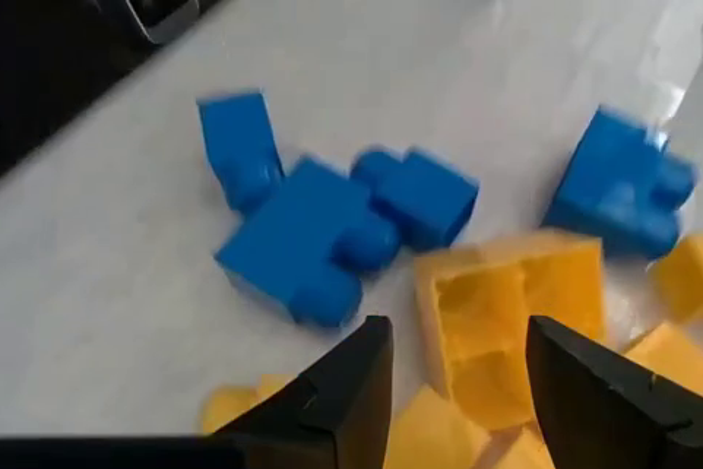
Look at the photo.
<question>Would the blue two-stud block at 424,195 turn out too wide for fingers spreading to 2 centimeters?</question>
<answer>yes</answer>
<question>Would moving the yellow block at 490,284 left or right bring it to the horizontal centre of the image?</question>
<answer>left</answer>
<question>On screen, is the yellow block at 490,284 positioned down or up compared with the blue two-stud block at 424,195?</question>
<answer>down</answer>
